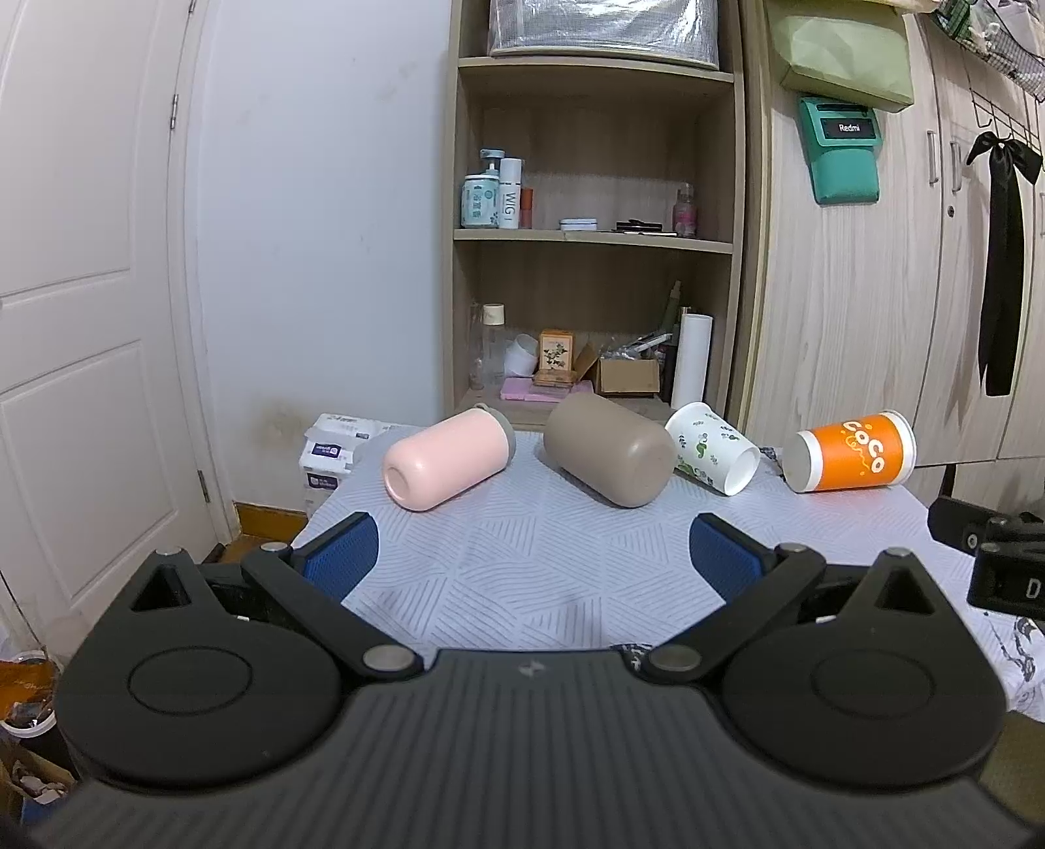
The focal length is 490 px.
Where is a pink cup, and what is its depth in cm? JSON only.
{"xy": [447, 462], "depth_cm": 37.1}
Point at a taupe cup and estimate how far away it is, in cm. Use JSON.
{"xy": [610, 447], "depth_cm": 37.4}
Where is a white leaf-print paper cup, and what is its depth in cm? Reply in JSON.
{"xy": [712, 447], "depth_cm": 40.4}
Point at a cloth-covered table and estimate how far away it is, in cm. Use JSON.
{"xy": [522, 575], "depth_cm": 30.4}
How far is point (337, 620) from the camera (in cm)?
6.7
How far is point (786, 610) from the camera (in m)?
0.070
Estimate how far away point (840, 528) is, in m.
0.349
